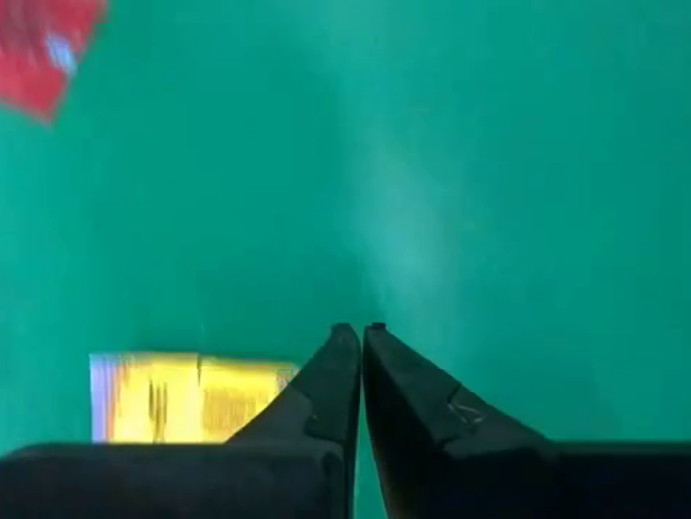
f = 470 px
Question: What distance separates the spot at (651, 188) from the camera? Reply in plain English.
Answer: The spot at (651, 188) has a depth from the camera of 15.8 centimetres.

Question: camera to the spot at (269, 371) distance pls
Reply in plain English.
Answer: Looking through the camera, the spot at (269, 371) is about 15.3 centimetres away.

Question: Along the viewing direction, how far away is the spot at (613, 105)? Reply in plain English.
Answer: The spot at (613, 105) is at a depth of 16.0 centimetres.

